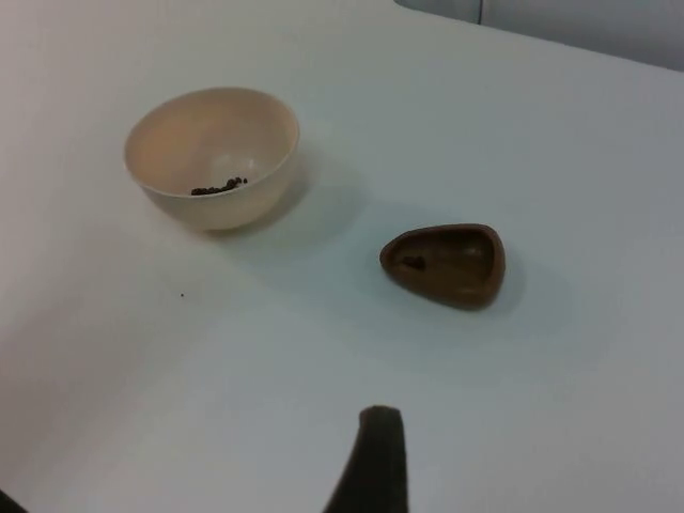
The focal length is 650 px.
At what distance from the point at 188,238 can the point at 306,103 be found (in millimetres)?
217

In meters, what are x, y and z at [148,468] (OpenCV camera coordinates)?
(-0.125, 0.125, 0.424)

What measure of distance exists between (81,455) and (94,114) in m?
0.404

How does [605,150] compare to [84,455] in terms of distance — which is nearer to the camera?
[84,455]

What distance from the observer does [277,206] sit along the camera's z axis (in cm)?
58.4

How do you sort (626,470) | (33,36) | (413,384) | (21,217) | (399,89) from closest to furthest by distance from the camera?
(626,470) → (413,384) → (21,217) → (399,89) → (33,36)

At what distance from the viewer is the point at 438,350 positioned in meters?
0.469

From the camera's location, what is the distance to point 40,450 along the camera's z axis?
43.9cm

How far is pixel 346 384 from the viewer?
45.5 cm

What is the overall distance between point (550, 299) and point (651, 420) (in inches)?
4.34

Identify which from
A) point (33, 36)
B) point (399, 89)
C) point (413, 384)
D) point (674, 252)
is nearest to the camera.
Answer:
point (413, 384)

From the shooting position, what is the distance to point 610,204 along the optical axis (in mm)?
553

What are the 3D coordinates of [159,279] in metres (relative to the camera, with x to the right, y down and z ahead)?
(-0.148, 0.004, 0.535)

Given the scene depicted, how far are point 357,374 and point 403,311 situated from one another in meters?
0.065

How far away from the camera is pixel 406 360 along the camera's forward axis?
464 mm

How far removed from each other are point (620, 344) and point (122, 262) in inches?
15.54

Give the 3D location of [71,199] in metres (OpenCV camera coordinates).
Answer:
(-0.250, -0.071, 0.610)

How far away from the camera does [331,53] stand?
0.750 meters

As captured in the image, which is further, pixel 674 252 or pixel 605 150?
pixel 605 150

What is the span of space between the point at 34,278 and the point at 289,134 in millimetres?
243

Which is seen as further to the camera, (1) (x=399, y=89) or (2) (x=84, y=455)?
(1) (x=399, y=89)

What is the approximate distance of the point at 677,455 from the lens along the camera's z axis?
403mm

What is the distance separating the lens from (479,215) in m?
0.557
